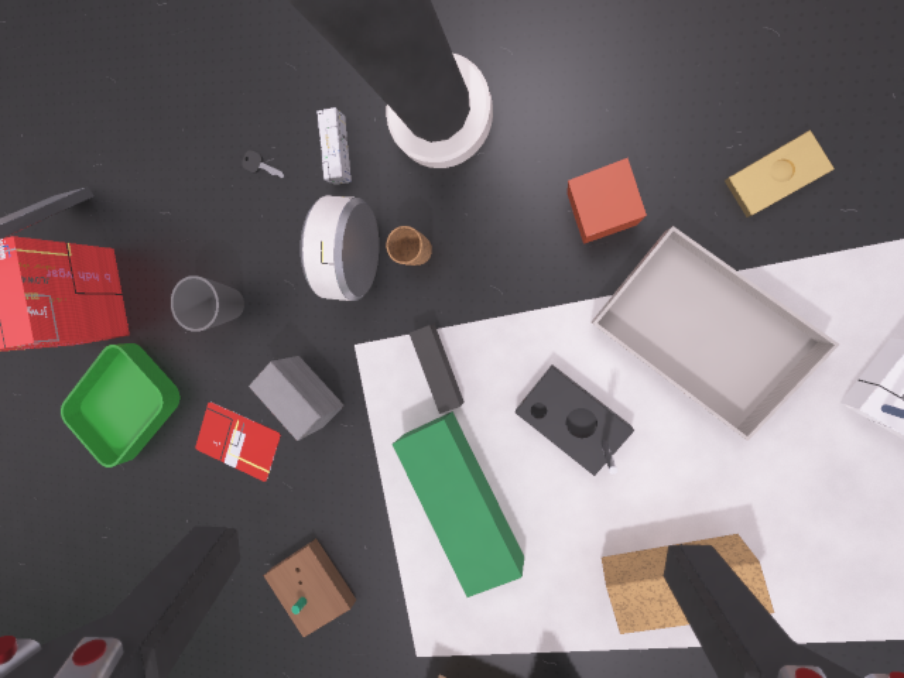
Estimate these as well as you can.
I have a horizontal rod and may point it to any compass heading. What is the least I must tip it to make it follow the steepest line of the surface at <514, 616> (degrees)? 0
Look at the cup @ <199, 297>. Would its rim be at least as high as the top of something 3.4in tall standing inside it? no
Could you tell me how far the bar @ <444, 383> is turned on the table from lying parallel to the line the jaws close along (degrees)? 67
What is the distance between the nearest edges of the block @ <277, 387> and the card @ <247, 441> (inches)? 1.6
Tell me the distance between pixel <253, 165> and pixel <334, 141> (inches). 3.7
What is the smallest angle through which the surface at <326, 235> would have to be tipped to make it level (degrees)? 9
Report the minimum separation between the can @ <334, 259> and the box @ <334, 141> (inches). 1.0
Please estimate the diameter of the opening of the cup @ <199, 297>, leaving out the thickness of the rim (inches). 1.8
